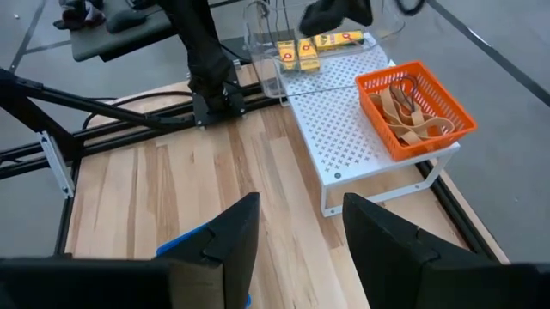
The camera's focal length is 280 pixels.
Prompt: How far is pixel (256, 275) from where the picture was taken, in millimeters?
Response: 485 mm.

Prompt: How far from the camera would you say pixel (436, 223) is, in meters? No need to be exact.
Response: 0.50 m.

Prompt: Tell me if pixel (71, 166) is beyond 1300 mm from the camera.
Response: No.

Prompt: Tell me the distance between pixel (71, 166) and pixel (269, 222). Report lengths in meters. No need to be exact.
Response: 0.51 m.

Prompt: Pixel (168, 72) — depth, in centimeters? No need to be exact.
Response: 216 cm.

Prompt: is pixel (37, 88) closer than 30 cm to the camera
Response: No.

